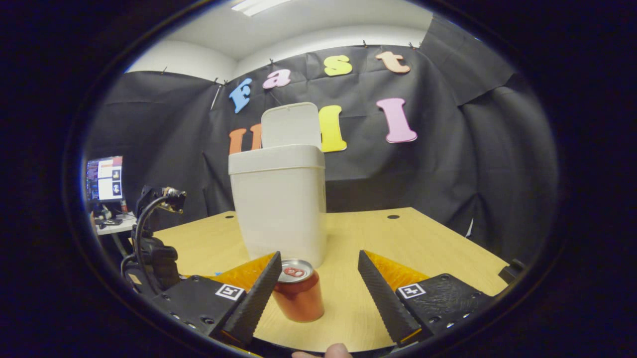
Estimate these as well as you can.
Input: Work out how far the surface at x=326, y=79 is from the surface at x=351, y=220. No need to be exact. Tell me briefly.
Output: The Euclidean distance from the surface at x=326, y=79 to the surface at x=351, y=220 measures 96 centimetres.
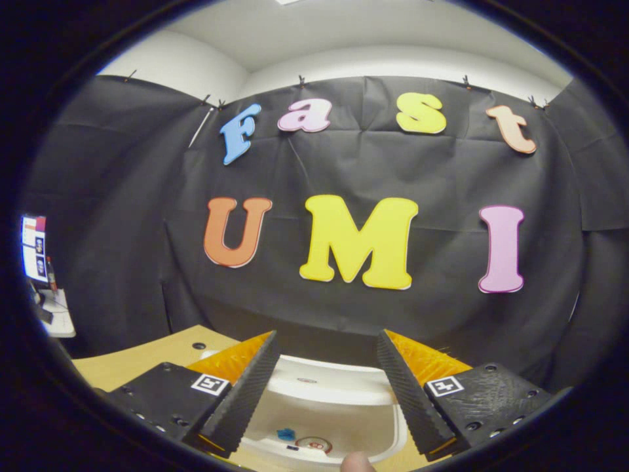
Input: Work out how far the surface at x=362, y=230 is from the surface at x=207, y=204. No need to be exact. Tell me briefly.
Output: The Euclidean distance from the surface at x=362, y=230 to the surface at x=207, y=204 measures 69 centimetres.
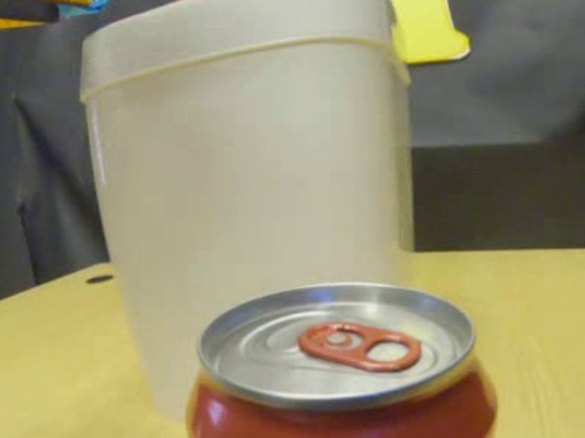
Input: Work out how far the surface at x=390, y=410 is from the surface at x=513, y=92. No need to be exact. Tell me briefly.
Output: The Euclidean distance from the surface at x=390, y=410 to the surface at x=513, y=92 measures 72 centimetres.
